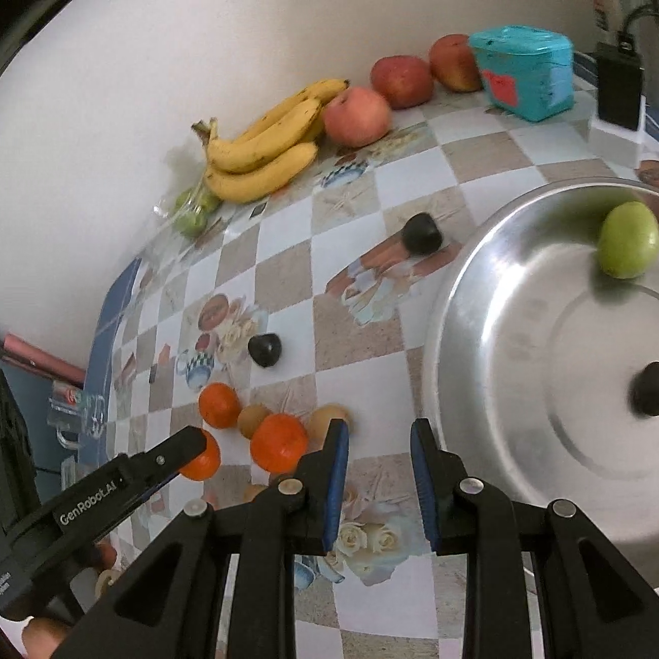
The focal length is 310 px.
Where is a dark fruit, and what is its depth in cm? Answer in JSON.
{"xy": [263, 346], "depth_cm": 21.8}
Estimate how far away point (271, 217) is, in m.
0.298
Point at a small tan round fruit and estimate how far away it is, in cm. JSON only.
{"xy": [251, 415], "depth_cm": 20.3}
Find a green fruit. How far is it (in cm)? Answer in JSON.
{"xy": [629, 243], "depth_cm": 11.9}
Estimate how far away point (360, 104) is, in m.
0.235
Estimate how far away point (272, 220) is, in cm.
29.6
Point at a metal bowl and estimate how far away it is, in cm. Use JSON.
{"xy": [539, 344], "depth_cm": 15.7}
